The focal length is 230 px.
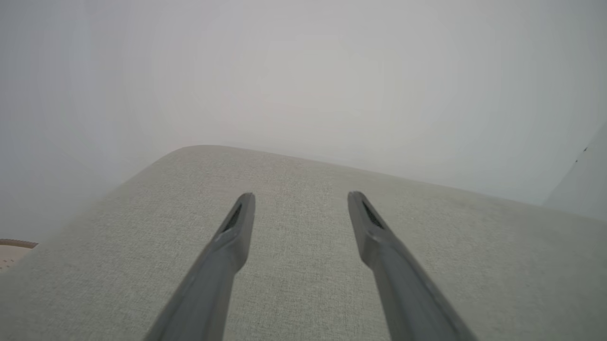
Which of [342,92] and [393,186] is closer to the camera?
[393,186]

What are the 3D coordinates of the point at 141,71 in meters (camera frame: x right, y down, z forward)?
(-0.404, -0.228, 0.578)

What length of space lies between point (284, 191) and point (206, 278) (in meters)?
0.304

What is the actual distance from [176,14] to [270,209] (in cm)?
49.7

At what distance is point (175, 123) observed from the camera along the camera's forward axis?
639 millimetres

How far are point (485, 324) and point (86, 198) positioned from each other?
910 millimetres

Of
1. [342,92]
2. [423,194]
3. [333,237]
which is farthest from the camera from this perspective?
[342,92]

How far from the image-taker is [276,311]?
0.680ft

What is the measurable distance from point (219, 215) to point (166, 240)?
0.213ft

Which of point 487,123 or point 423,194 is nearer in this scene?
point 423,194

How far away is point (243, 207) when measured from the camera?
9.3cm

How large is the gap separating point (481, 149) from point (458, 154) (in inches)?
2.30

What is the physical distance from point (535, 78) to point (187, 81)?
84.7 centimetres

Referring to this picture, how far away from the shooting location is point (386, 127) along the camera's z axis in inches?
24.06

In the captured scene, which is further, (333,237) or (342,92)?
(342,92)

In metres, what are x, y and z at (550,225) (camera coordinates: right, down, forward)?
(0.450, 0.115, 0.405)

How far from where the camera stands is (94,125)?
0.631m

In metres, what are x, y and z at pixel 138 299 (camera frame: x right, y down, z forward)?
(-0.144, 0.121, 0.200)

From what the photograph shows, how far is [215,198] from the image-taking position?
0.337 m

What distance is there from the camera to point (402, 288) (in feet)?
0.209

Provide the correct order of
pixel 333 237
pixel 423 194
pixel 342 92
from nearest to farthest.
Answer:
pixel 333 237, pixel 423 194, pixel 342 92

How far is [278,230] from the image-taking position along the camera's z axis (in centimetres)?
28.9

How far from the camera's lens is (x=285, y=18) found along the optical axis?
51.0cm
